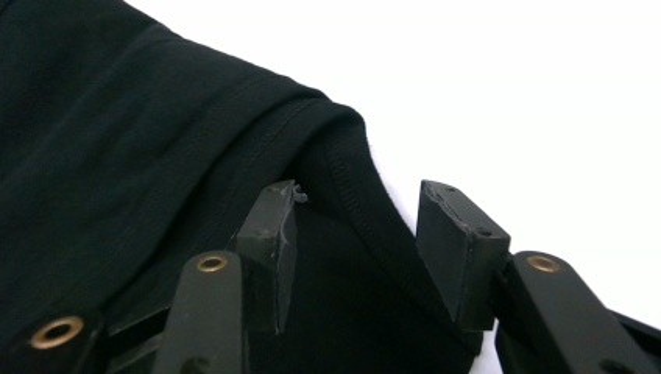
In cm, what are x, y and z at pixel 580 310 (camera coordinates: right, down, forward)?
(4.1, 2.1, 5.5)

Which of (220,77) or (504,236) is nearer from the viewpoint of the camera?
(504,236)

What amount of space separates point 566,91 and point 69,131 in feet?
0.783

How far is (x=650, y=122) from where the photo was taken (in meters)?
0.169

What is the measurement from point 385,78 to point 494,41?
0.074 metres

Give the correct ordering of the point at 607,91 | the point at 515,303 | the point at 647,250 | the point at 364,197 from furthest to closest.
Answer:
the point at 607,91 → the point at 647,250 → the point at 364,197 → the point at 515,303

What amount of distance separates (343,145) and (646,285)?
12.9 centimetres

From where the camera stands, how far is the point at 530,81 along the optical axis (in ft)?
0.604

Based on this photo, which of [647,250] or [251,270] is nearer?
[251,270]

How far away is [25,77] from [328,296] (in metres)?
0.167

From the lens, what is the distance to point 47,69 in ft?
0.513

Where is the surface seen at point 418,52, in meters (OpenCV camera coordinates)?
(0.052, -0.078, 0.196)

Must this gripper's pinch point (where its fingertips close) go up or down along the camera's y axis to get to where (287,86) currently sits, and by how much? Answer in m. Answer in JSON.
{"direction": "up", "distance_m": 0.042}

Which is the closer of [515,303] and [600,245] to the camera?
[515,303]

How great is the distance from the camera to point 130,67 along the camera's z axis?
144 millimetres

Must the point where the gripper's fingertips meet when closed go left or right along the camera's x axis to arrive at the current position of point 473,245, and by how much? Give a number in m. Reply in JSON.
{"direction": "right", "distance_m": 0.022}

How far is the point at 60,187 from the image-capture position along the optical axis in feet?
0.407

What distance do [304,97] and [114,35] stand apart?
0.111m

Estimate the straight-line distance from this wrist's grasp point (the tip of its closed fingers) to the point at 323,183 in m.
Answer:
0.014

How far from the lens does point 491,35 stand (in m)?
0.203

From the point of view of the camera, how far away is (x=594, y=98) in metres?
0.178

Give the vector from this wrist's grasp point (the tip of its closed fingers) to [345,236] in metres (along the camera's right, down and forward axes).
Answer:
(-0.003, 0.011, 0.010)

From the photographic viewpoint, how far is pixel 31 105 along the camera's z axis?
15.2 cm

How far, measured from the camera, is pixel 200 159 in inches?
4.28

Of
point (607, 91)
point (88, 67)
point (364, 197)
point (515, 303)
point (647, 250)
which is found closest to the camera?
point (515, 303)

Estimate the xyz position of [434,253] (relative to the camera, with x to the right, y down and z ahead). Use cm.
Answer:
(2.8, 1.8, 8.9)
